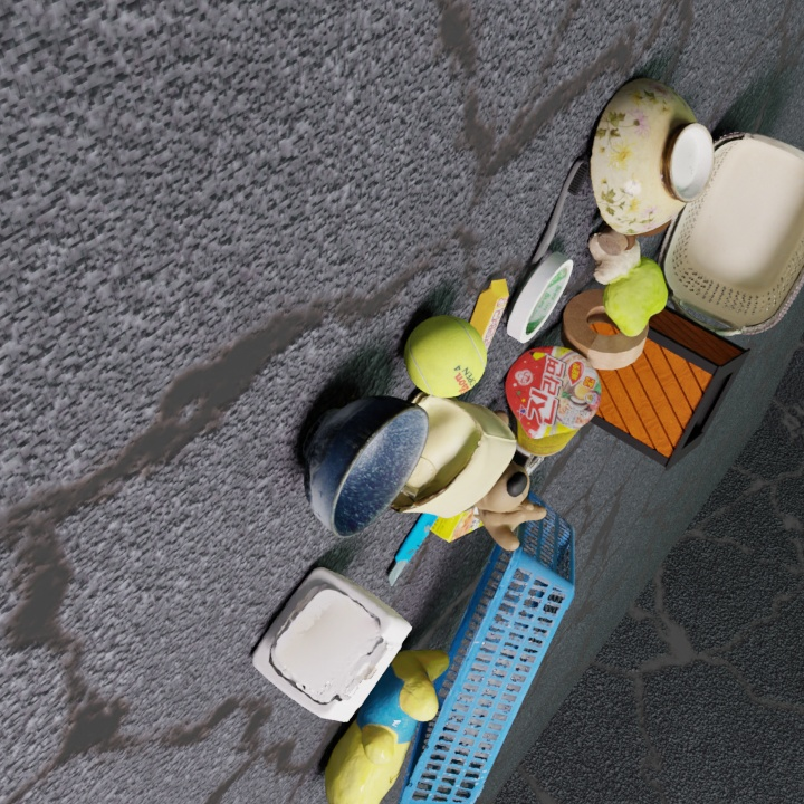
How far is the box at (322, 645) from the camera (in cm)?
87.2
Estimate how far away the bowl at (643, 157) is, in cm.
94.9
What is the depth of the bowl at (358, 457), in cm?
76.7
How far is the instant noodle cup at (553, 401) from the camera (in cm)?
111.2
